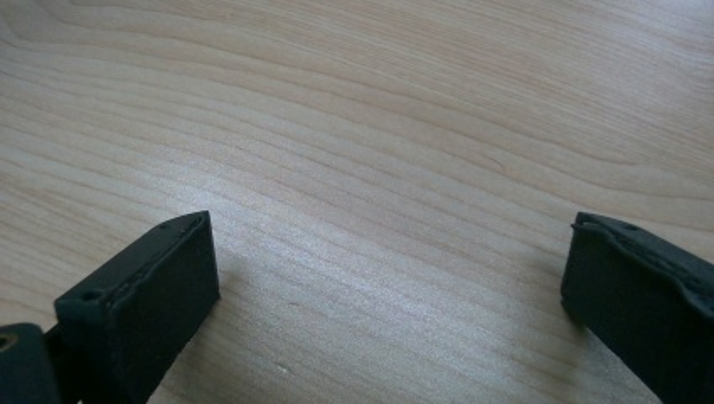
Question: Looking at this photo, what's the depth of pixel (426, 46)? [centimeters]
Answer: 13.7cm

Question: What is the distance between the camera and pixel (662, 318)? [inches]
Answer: 2.3in

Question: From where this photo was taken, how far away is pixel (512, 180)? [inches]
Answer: 4.4in

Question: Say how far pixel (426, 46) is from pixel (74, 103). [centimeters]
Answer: 12.7cm

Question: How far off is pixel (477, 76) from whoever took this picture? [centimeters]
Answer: 13.0cm

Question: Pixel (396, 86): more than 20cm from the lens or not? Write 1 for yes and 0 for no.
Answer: 0

